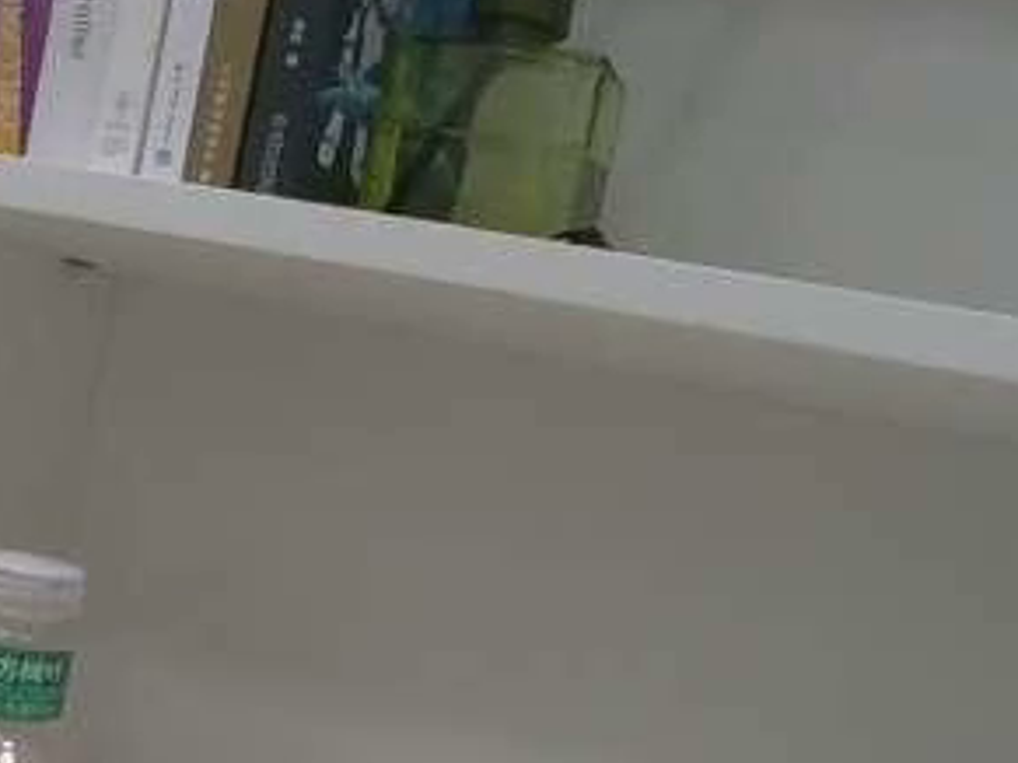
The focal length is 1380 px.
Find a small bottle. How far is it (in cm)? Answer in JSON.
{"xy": [502, 124], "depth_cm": 53.2}
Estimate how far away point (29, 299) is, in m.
0.646
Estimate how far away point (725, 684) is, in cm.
63.3
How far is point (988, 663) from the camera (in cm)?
59.9
